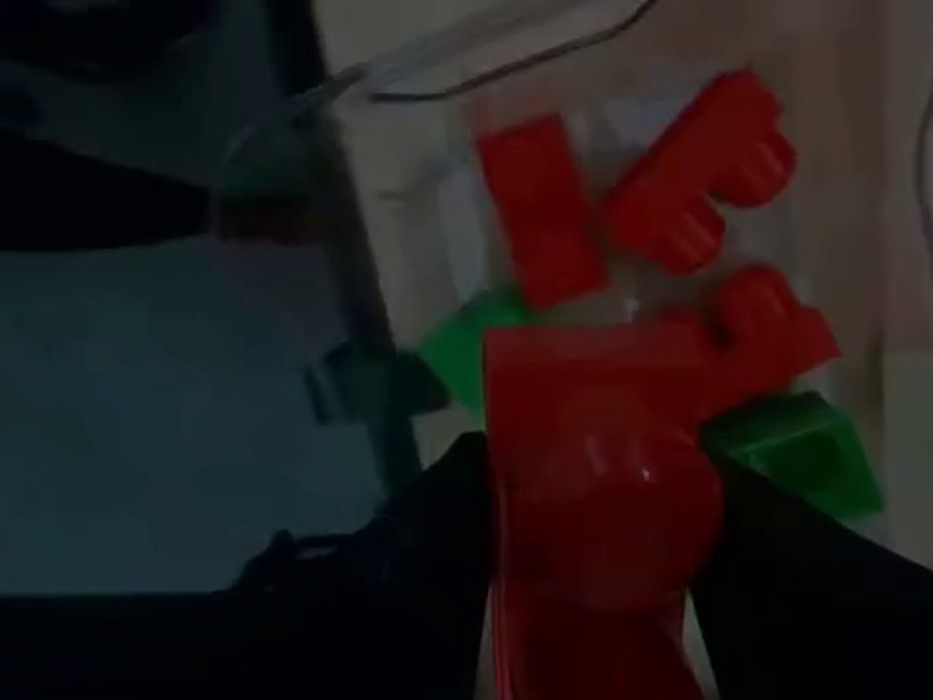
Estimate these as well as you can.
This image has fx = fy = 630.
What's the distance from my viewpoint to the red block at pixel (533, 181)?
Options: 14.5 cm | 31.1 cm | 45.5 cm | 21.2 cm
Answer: 21.2 cm
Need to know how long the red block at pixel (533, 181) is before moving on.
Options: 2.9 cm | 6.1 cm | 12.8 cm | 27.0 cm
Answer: 6.1 cm
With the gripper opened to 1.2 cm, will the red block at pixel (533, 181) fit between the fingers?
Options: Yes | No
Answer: No
